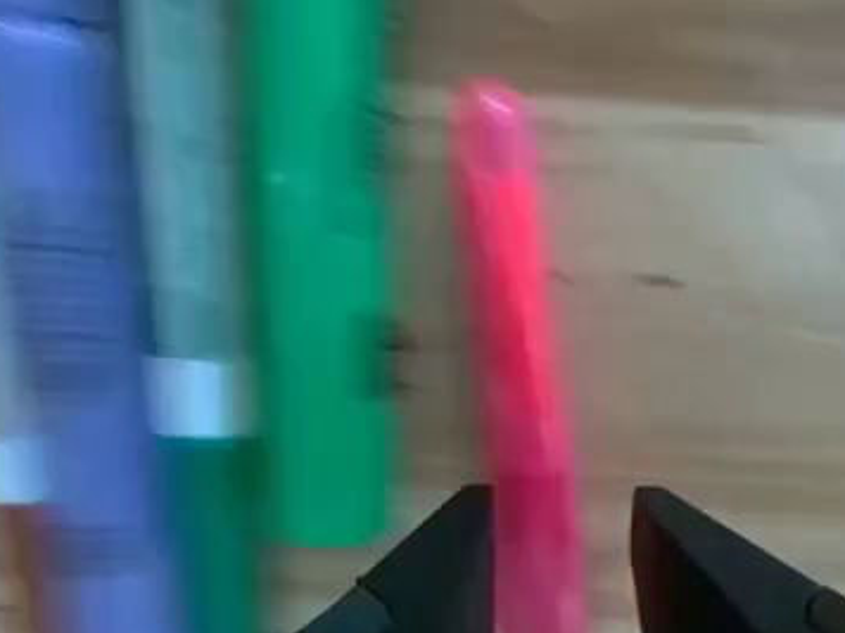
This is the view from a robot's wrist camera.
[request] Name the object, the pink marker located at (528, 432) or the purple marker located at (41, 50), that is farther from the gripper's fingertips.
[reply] purple marker
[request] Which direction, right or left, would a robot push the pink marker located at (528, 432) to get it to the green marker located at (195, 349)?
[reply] left
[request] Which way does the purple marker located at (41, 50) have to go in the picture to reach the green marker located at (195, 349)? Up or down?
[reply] down
